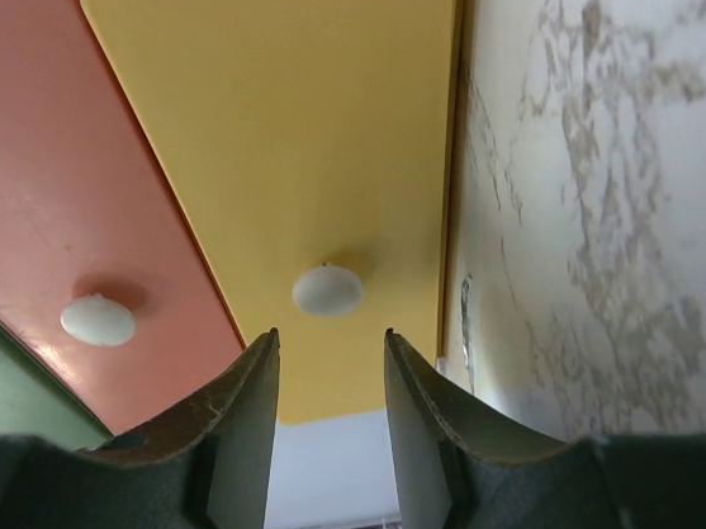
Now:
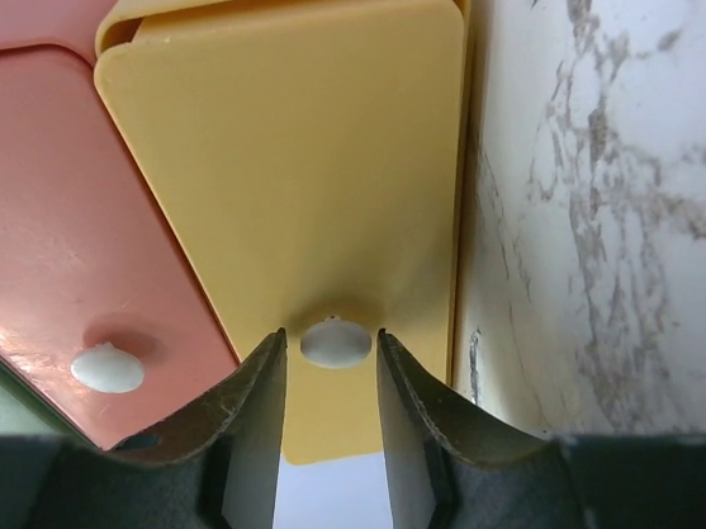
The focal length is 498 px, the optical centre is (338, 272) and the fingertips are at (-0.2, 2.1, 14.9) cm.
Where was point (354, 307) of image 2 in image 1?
[347, 253]
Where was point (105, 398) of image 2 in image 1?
[96, 352]
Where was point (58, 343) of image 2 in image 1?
[47, 293]
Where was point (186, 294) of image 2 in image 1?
[178, 241]
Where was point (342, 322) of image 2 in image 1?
[334, 268]
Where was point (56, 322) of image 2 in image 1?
[44, 271]
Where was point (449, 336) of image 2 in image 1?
[440, 286]
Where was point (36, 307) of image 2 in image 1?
[23, 255]
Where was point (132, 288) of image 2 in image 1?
[122, 234]
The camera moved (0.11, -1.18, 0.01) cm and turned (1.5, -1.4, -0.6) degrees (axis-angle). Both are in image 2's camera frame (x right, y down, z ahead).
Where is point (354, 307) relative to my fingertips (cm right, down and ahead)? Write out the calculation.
Match in image 1: (347, 253)
Lens distortion: small
Without the rotation = (347, 253) rotated by (-1.5, 1.4, 0.6) degrees = (359, 266)
Disparity in y = 266 - 307 = -41 px
Pixels from centre = 266 - 272 = -6 px
Depth = (focal length * move down - pixels from centre * move ahead) / disparity = (498 * (-1.18) - (-6) * 0.01) / (-41) = (-587.64 - (-0.06)) / (-41) = -587.58 / (-41) = 14.3 cm
Right of the camera = (x - centre x) * depth / focal length = (354 - 338) * 14.3 / 498 = 0.5 cm
Down from the camera = (y - centre y) * depth / focal length = (307 - 272) * 14.3 / 498 = 1.0 cm
From the fingertips = (right, down, depth) - fingertips = (0.5, 1.0, 14.3) - (-0.2, 2.1, 14.9) = (0.7, -1.1, -0.6) cm
Between the fingers? maybe
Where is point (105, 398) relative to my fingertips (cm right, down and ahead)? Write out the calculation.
Match in image 1: (96, 352)
Lens distortion: small
Without the rotation = (96, 352) rotated by (-1.5, 1.4, 0.6) degrees = (109, 362)
Disparity in y = 362 - 398 = -36 px
Pixels from centre = 362 - 272 = 90 px
Depth = (focal length * move down - pixels from centre * move ahead) / disparity = (498 * (-1.18) - 90 * 0.01) / (-36) = (-587.64 - 0.9) / (-36) = -588.54 / (-36) = 16.3 cm
Right of the camera = (x - centre x) * depth / focal length = (105 - 338) * 16.3 / 498 = -7.6 cm
Down from the camera = (y - centre y) * depth / focal length = (398 - 272) * 16.3 / 498 = 4.1 cm
From the fingertips = (right, down, depth) - fingertips = (-7.6, 4.1, 16.3) - (-0.2, 2.1, 14.9) = (-7.4, 2.0, 1.4) cm
Between the fingers? no
